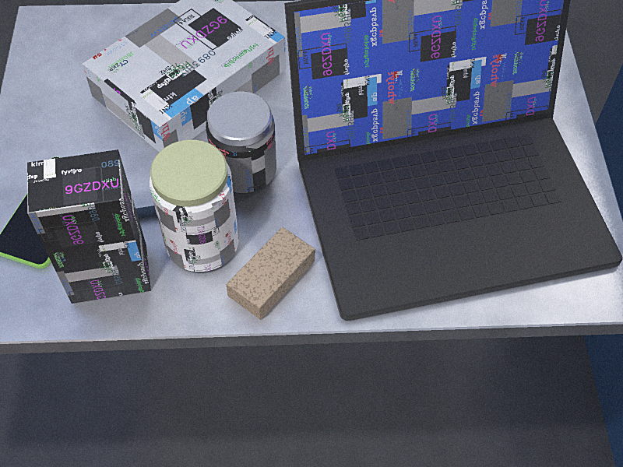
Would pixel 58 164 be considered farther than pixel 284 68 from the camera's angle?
No

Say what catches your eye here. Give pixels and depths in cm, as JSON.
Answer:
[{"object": "laptop", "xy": [438, 149], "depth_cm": 108.3}, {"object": "box", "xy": [184, 68], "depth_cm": 108.8}]

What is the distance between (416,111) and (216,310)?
35.7 centimetres

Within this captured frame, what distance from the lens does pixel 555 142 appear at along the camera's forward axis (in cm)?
109.1

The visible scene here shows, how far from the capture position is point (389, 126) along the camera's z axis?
1066 millimetres

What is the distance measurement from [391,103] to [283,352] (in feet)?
2.305

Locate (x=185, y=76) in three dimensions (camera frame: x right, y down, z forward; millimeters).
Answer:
(-162, -203, 1080)

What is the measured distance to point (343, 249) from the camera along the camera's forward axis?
0.999 metres

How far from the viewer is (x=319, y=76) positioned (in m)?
0.999

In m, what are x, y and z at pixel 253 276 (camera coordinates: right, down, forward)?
(-0.066, 0.049, 0.957)

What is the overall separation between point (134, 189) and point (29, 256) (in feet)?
0.503

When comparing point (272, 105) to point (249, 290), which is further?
point (272, 105)

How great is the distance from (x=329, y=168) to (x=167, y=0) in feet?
4.131

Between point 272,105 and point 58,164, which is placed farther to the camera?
point 272,105

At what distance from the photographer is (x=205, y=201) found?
34.71 inches

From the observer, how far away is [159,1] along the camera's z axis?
2.142 meters

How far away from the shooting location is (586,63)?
2036mm

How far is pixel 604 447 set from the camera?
1513 mm
